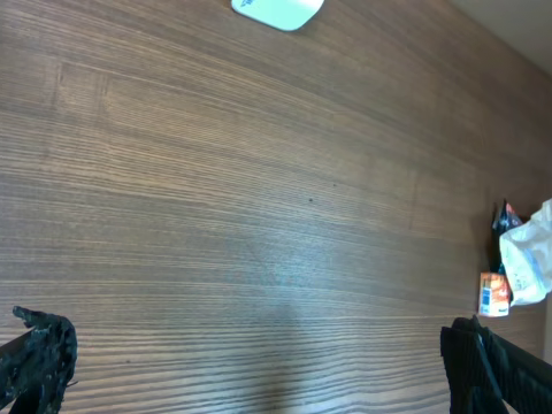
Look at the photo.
[request] Find which of point (297, 93) and point (377, 322) lies farther from the camera. Answer in a sentence.
[reply] Between point (297, 93) and point (377, 322), the more distant from the lens is point (377, 322).
[request] Point (398, 345) and point (362, 179): distance? Answer in a sentence.
[reply] Point (362, 179) lies at a distance from point (398, 345) of about 24.9 cm.
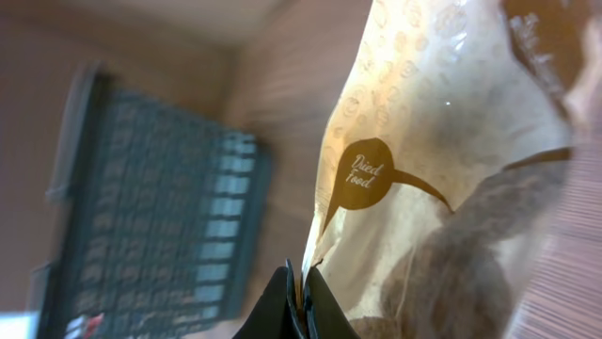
[request] Find which of point (205, 100) and point (63, 155) lies farther from the camera. Answer in a sentence.
[reply] Between point (205, 100) and point (63, 155), the more distant from the lens is point (205, 100).
[request] Point (47, 171) and point (271, 177): distance? Answer in a sentence.
[reply] Point (271, 177) lies at a distance from point (47, 171) of about 59.0 cm.
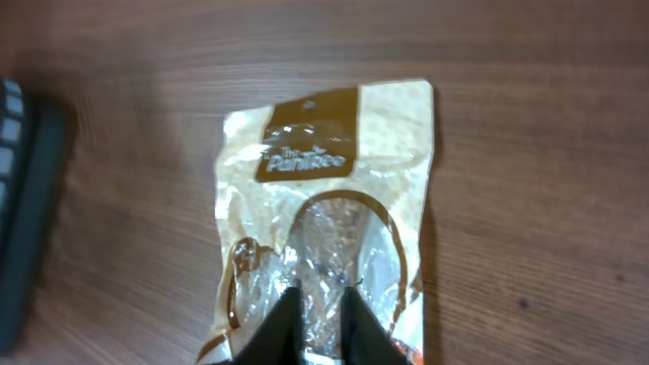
[request] Find which of point (226, 159) and point (96, 186) lies farther from the camera. Answer in a sentence.
[reply] Between point (226, 159) and point (96, 186), the more distant from the lens is point (96, 186).
[request] Point (96, 186) and point (226, 159): distance? Answer in a sentence.
[reply] Point (226, 159) lies at a distance from point (96, 186) of about 19.1 cm.
